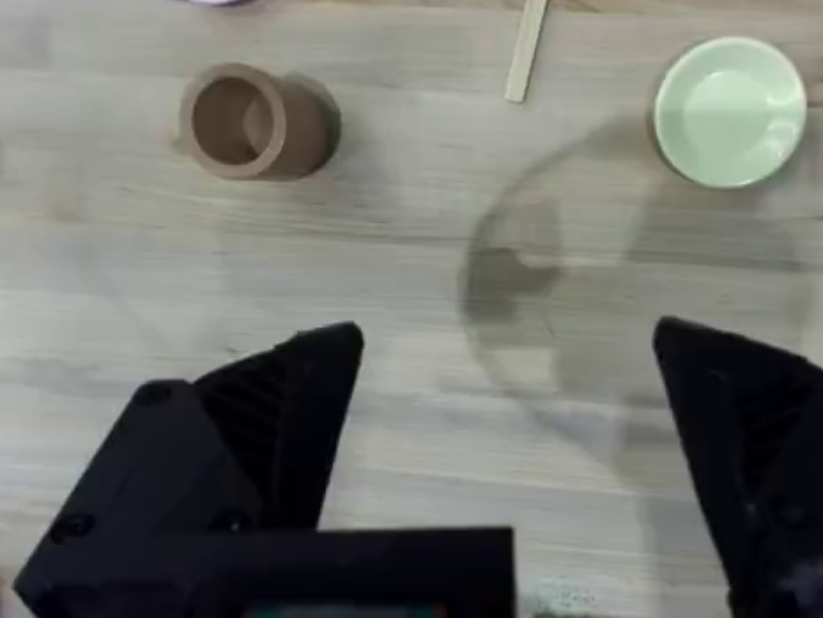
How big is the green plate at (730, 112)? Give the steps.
Actual size ≈ 7.9 cm
Opposite edges: (655, 112), (806, 112)
Size in pixels = 806 − 655 = 151 px
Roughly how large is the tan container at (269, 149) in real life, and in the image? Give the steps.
Actual size ≈ 7.9 cm
Opposite edges: (181, 122), (333, 122)
Size in pixels = 333 − 181 = 152 px
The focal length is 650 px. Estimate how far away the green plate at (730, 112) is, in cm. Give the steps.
Distance from the camera = focal length × actual size ÷ size in pixels = 650 × 7.9 ÷ 151 = 34.0 cm
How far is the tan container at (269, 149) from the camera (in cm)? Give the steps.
Distance from the camera = focal length × actual size ÷ size in pixels = 650 × 7.9 ÷ 152 = 33.8 cm
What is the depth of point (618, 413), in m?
0.39
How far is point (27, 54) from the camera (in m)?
0.39
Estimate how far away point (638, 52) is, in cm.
35.8
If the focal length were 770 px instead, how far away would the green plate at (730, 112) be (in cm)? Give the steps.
Distance from the camera = focal length × actual size ÷ size in pixels = 770 × 7.9 ÷ 151 = 40.3 cm
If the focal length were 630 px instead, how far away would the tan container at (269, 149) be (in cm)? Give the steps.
Distance from the camera = focal length × actual size ÷ size in pixels = 630 × 7.9 ÷ 152 = 32.7 cm
